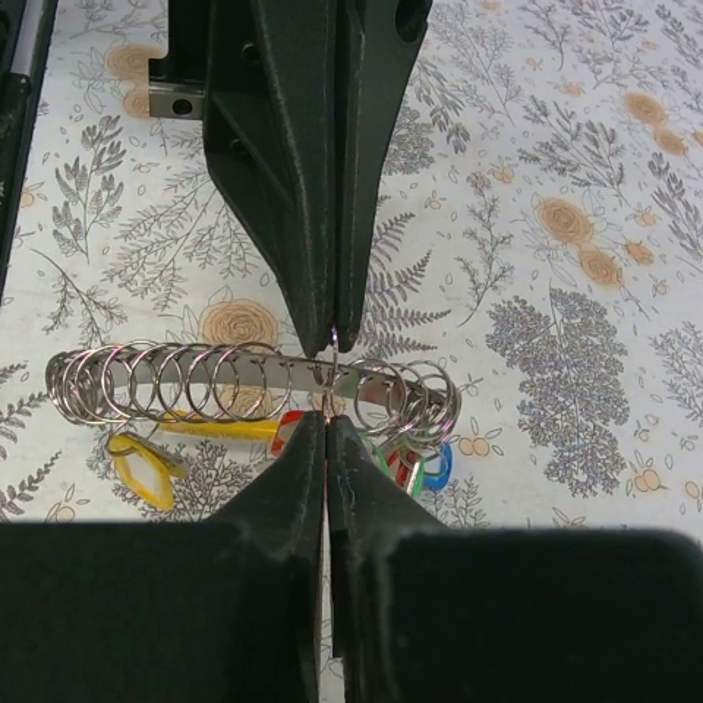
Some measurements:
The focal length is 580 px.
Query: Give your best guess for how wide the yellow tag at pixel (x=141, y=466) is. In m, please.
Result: about 0.020 metres
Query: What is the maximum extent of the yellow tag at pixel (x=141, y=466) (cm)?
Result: about 3.1 centimetres
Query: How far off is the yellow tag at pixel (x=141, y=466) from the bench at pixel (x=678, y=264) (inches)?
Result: about 14.3 inches
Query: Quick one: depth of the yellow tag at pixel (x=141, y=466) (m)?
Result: about 0.241 metres
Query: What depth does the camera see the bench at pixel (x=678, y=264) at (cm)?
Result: about 38.5 centimetres
